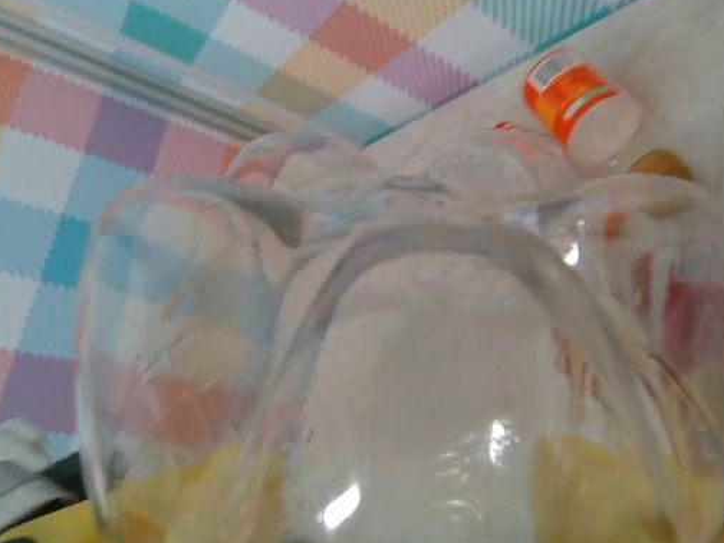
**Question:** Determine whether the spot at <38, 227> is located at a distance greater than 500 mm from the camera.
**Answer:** yes

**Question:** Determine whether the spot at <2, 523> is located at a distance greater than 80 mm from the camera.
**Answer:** yes

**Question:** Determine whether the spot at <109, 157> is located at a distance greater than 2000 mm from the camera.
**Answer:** no

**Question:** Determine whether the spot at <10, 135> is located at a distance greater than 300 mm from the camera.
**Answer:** yes

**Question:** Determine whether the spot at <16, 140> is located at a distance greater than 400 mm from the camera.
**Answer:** yes

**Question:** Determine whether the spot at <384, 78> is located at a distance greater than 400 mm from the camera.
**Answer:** yes

